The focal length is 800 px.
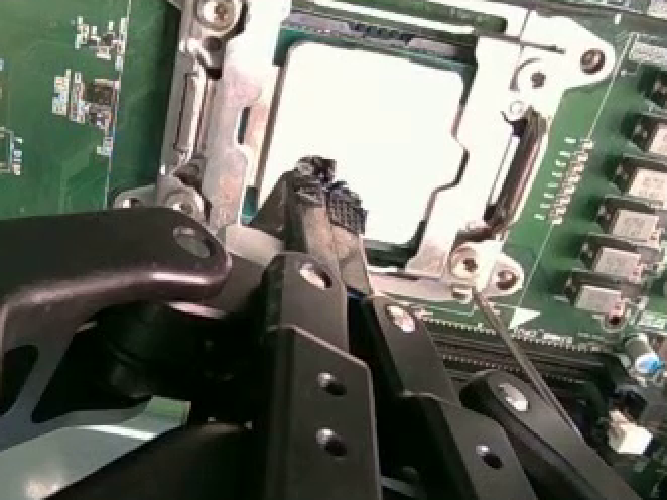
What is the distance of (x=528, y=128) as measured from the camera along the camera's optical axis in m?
0.183

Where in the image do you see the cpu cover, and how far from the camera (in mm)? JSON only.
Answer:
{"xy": [210, 91], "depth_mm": 173}

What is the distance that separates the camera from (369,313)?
12.6 centimetres

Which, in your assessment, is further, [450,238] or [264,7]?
[450,238]

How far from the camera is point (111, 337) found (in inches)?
4.12

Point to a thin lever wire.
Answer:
[512,343]

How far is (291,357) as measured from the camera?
0.314ft

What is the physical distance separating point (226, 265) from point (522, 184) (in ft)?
0.310

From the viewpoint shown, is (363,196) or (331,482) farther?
(363,196)

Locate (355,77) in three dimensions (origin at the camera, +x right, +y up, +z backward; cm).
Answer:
(0.4, 3.6, -17.1)

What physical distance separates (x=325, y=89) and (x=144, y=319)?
8.3cm

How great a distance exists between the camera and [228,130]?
17.5 cm

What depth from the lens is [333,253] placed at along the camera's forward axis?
0.480ft

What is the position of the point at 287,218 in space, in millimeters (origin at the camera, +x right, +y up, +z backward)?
(-9, 6, -157)

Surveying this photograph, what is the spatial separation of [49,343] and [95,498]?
0.027m

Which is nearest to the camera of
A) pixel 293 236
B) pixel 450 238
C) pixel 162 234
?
pixel 162 234

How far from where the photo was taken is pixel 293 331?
0.101 meters

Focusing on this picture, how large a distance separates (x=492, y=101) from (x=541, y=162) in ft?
0.077

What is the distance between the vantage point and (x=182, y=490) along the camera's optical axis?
78 millimetres
